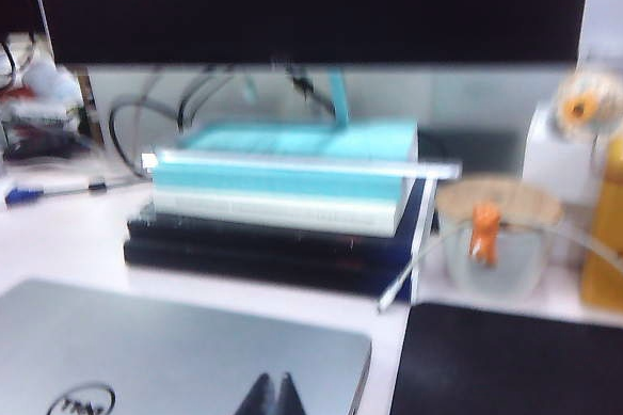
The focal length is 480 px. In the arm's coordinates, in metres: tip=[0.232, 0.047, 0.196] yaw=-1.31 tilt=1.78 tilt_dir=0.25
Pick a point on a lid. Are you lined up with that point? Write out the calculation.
Lid: pixel (518, 200)
Spot straight below the gripper: below the image
Offset right in the image: about 0.170 m
Offset up in the image: about 0.318 m
Image right, in the arm's axes = (cos(yaw), sin(yaw)) = (cos(-1.31), sin(-1.31)) = (0.258, -0.966)
Image up, in the arm's axes = (-sin(yaw), cos(yaw)) = (0.966, 0.258)
Move = offset right * image right + offset up * image up = 0.170 * (0.258, -0.966) + 0.318 * (0.966, 0.258) = (0.351, -0.082) m
New position = tip + move = (0.232, 0.047) + (0.351, -0.082) = (0.583, -0.035) m
Distance to move = sqrt(0.351^2 + (-0.082)^2) = 0.360 m
Lined up (within 0.02 m)? 0.360 >= 0.02, so no
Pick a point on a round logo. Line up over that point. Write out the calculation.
Round logo: pixel (80, 409)
Spot straight below the gripper: below the image
Offset right in the image: about -0.151 m
Offset up in the image: about 0.162 m
Image right, in the arm's axes = (cos(yaw), sin(yaw)) = (cos(-1.31), sin(-1.31)) = (0.258, -0.966)
Image up, in the arm's axes = (-sin(yaw), cos(yaw)) = (0.966, 0.258)
Move = offset right * image right + offset up * image up = -0.151 * (0.258, -0.966) + 0.162 * (0.966, 0.258) = (0.118, 0.188) m
New position = tip + move = (0.232, 0.047) + (0.118, 0.188) = (0.350, 0.235) m
Distance to move = sqrt(0.118^2 + 0.188^2) = 0.222 m
Lined up before moving (within 0.02 m)? 0.222 >= 0.02, so no
